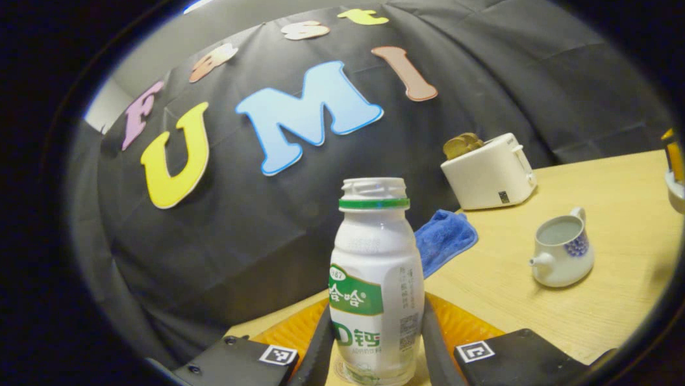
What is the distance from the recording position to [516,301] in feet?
0.46

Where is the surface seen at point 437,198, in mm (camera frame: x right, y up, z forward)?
(278, -17, 560)

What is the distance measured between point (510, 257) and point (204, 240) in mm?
723

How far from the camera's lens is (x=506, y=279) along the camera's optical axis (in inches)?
7.40

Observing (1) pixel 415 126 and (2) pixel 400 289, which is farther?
(1) pixel 415 126

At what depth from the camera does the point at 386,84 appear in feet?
1.92

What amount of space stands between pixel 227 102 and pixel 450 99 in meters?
0.76

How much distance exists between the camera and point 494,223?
361 millimetres

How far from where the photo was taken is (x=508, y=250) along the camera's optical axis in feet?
0.80

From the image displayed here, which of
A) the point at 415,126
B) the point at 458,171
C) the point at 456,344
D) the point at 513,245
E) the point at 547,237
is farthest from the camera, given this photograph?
the point at 415,126

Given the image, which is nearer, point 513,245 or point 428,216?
point 513,245

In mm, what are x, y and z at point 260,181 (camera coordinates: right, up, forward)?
(-223, 36, 527)

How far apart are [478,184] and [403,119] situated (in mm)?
313

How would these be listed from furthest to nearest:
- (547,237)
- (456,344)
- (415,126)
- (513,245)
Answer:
(415,126) > (513,245) > (547,237) > (456,344)

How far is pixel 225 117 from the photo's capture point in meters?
0.54

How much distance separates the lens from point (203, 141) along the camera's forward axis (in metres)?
0.53

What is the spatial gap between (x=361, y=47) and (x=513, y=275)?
884 millimetres

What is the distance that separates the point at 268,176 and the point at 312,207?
6.01 inches

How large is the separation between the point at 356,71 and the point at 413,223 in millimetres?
587

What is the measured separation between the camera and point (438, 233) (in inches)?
15.59

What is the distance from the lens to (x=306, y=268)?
0.52 meters

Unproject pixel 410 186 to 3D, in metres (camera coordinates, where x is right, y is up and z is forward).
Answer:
(0.190, 0.023, 0.558)

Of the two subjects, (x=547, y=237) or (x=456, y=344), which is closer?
(x=456, y=344)
